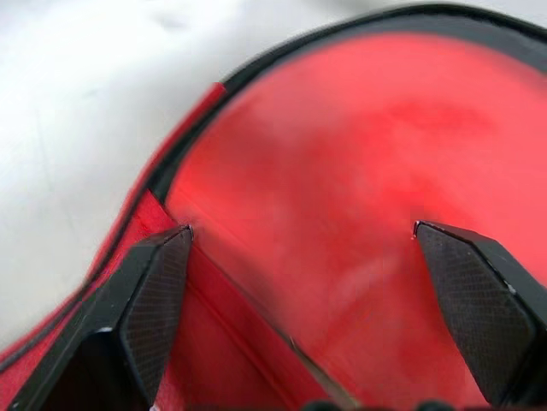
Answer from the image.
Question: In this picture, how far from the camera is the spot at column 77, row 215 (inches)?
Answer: About 4.6 inches

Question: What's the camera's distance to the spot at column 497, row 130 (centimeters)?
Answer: About 11.4 centimeters

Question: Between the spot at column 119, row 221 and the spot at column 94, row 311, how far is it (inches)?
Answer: About 2.5 inches

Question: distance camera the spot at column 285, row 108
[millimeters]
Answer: About 121 millimeters

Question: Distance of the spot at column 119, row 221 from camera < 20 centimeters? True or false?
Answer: True

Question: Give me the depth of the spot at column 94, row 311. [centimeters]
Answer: About 6.1 centimeters

